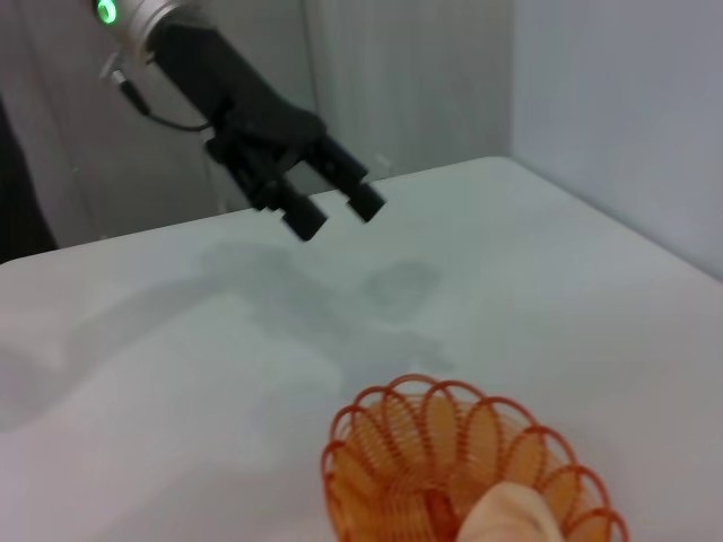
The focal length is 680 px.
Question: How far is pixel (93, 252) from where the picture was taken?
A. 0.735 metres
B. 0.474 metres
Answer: A.

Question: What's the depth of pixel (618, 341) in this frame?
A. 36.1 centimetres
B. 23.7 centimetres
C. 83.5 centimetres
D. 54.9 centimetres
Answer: D.

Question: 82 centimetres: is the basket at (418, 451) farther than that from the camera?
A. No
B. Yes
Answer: A.

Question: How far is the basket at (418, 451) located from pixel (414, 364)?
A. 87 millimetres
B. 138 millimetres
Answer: B.

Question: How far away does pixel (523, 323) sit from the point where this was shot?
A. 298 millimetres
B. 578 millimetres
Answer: B.

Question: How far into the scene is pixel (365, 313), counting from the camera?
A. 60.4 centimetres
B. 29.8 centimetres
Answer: A.

